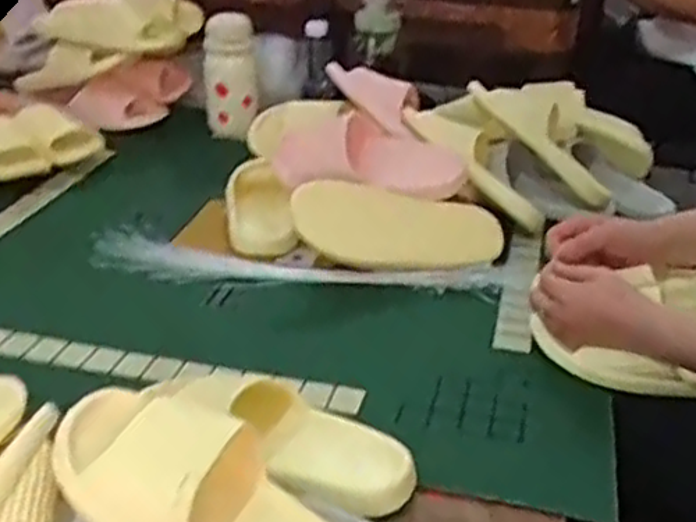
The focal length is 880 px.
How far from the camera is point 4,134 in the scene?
53.45 inches

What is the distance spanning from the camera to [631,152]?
4.414 feet

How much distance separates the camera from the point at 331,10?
5.001 feet

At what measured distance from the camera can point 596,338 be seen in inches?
35.46

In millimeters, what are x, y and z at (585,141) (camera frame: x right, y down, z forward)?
(363, -183, 1340)

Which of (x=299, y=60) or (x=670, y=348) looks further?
(x=299, y=60)

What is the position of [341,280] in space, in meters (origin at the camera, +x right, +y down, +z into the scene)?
(-0.007, 0.024, 1.073)

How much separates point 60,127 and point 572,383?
2.917 feet

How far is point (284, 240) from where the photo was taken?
1077mm

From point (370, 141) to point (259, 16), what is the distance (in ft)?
1.80

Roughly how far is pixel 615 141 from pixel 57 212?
834 mm

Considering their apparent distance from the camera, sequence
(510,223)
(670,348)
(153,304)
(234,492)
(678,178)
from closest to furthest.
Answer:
(234,492) < (670,348) < (153,304) < (510,223) < (678,178)

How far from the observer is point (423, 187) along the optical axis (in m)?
1.19

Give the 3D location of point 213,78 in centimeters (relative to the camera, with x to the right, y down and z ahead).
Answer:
(-23.2, -31.5, 153.8)

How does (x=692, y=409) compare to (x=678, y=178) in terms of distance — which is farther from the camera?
(x=678, y=178)

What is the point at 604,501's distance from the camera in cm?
74.5

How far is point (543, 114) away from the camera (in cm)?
128.4

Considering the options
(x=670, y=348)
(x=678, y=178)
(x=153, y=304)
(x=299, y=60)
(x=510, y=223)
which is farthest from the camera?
(x=678, y=178)

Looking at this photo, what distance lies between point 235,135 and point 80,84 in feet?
0.90

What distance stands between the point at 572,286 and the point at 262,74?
963 mm

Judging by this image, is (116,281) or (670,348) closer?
(670,348)

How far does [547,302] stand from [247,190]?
519mm

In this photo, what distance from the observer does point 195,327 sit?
1007 millimetres
